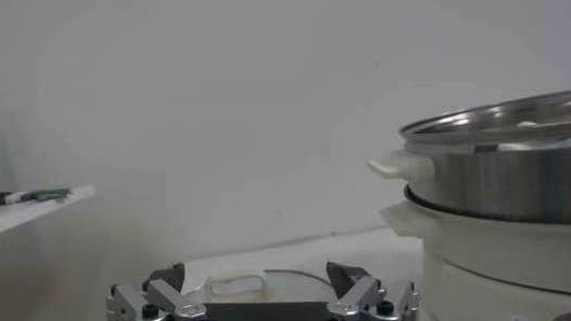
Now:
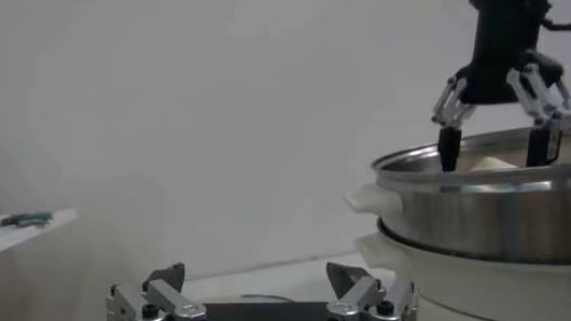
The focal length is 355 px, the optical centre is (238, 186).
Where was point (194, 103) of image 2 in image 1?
[209, 77]
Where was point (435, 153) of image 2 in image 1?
[468, 120]
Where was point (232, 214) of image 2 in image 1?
[249, 190]
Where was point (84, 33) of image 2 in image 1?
[97, 6]
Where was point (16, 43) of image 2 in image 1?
[29, 18]
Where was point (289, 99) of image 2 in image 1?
[307, 70]
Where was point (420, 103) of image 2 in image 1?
[446, 72]
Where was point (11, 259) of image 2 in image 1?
[31, 236]
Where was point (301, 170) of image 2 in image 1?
[319, 144]
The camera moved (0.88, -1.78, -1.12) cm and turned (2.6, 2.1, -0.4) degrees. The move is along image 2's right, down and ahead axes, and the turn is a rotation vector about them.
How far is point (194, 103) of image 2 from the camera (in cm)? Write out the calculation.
Match in image 1: (209, 77)
Lens distortion: small
With the camera's turn undone = (209, 77) rotated by (-2.6, -2.1, 0.4) degrees = (197, 94)
Shift in y = 94 - 103 = -9 px, too small to triangulate
Depth by eye: about 72.1 cm
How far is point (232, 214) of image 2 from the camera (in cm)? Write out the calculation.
Match in image 1: (249, 190)
Lens distortion: small
With the camera's turn undone = (249, 190) rotated by (-2.6, -2.1, 0.4) degrees = (236, 206)
Shift in y = 206 - 214 = -8 px, too small to triangulate
Depth by eye: about 75.2 cm
